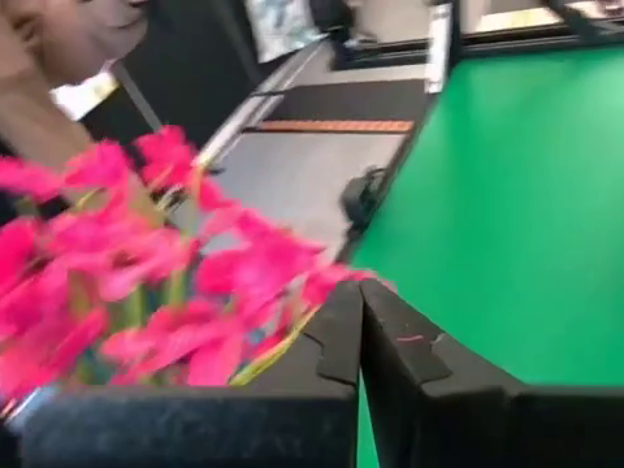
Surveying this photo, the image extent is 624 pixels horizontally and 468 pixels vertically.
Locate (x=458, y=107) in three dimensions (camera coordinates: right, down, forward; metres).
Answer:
(0.246, -0.213, 0.707)

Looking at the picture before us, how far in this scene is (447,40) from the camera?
29.87 inches

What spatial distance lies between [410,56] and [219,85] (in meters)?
1.905

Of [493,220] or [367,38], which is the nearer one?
[493,220]

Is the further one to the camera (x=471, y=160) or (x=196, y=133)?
(x=196, y=133)

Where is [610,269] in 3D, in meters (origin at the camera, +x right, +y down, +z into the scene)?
(0.298, 0.036, 0.417)

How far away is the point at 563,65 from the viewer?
69.0cm

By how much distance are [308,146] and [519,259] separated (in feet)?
6.095

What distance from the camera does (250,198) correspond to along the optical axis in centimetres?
209.6

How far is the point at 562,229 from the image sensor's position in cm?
46.9

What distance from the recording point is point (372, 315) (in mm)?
85

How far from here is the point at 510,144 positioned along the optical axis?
0.597m

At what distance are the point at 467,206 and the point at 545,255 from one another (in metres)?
0.119

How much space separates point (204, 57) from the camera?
241.6 centimetres

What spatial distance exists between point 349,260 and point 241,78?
2423 mm

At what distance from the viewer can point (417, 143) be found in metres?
0.672

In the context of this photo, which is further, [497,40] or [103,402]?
[497,40]
